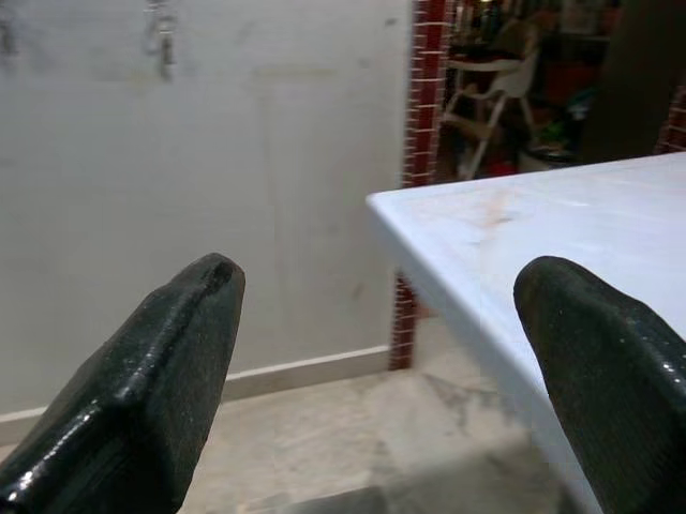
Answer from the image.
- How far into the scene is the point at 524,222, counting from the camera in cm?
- Approx. 48.5 centimetres
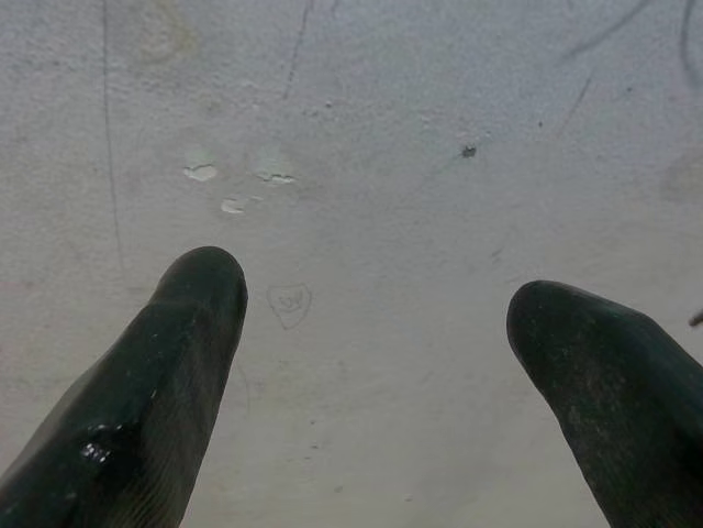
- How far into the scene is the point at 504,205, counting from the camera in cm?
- Approx. 28.1 centimetres
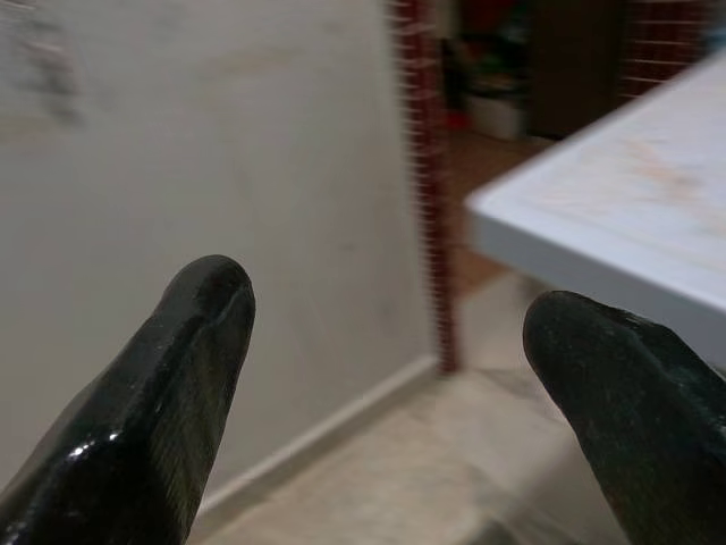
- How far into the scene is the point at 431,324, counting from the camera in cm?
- Approx. 102.7 centimetres
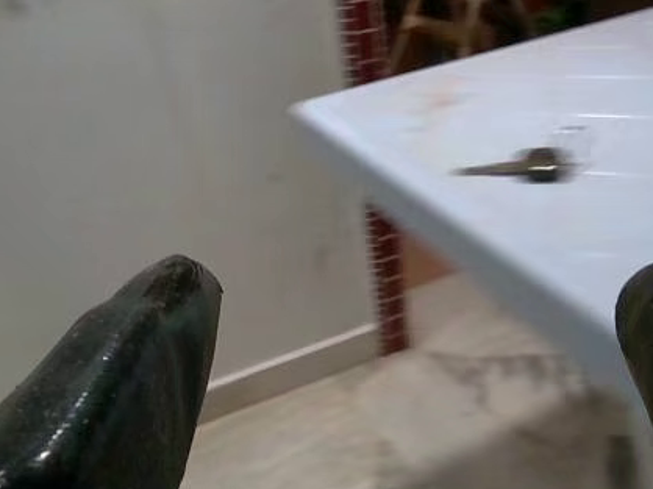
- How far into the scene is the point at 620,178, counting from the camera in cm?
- Approx. 43.3 centimetres
